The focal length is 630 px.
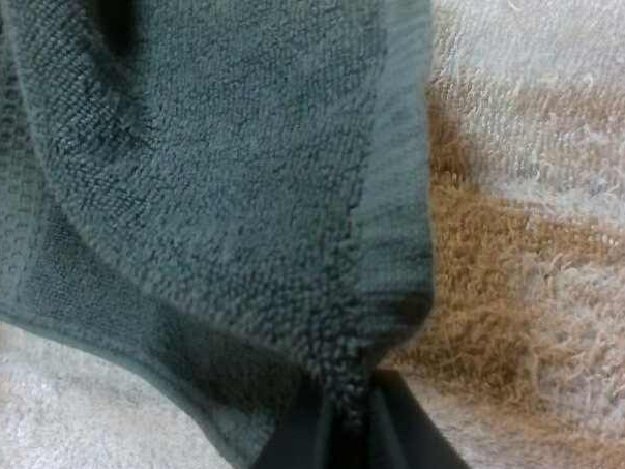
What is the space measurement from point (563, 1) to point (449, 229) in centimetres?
8.2

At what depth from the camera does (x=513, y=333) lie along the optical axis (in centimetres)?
21.1

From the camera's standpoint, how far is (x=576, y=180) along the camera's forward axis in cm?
20.5

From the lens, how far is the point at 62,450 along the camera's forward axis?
0.792ft

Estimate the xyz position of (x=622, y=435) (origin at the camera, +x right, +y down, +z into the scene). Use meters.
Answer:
(0.099, 0.064, 0.202)

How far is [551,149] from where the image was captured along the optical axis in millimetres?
207

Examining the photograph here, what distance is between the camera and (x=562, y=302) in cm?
20.7

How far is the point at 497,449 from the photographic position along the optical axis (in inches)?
8.29

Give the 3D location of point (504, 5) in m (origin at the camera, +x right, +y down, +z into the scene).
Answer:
(0.063, -0.076, 0.210)

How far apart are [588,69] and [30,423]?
0.778 feet

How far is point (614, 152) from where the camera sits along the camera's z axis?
20.4cm

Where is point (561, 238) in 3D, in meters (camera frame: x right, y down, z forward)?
(0.081, 0.001, 0.207)

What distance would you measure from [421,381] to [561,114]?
100 millimetres

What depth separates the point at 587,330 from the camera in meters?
0.205

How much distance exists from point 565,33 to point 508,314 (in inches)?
3.68

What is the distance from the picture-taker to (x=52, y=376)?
0.794 feet

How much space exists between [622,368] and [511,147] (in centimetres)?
7.9

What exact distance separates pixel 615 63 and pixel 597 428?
11.7cm
